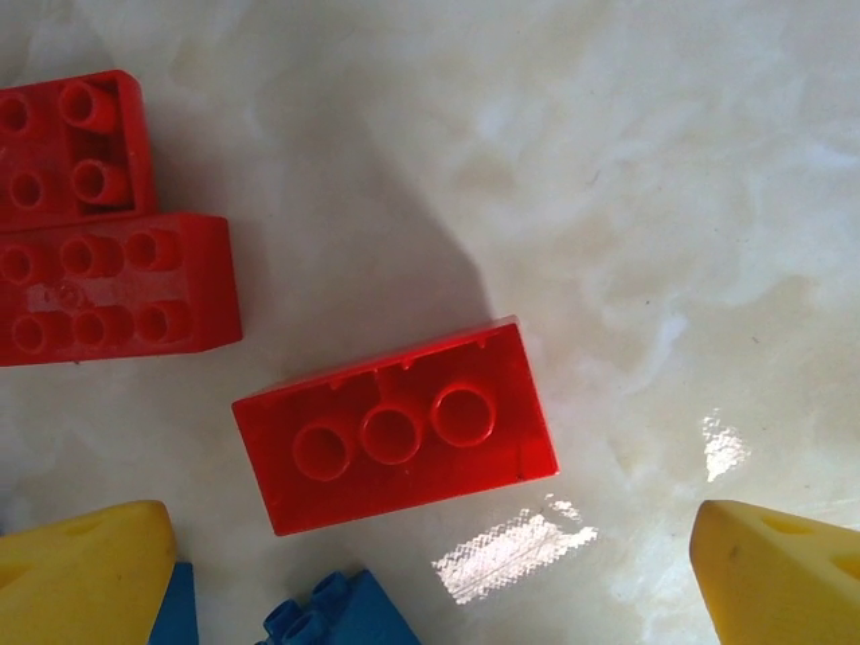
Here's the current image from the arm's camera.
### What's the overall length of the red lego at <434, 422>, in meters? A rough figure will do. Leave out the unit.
0.06

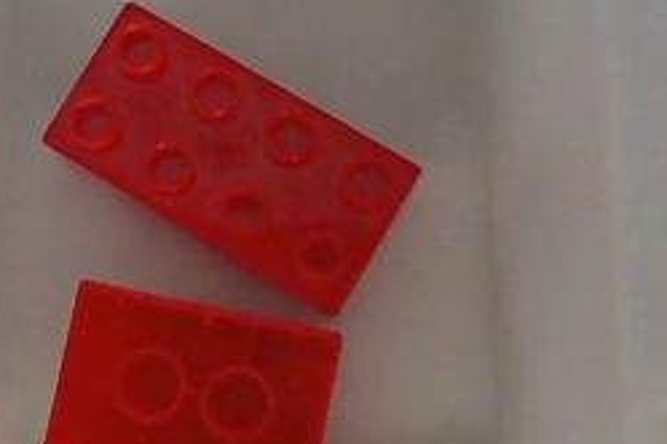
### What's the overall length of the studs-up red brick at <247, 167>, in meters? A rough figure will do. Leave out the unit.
0.06

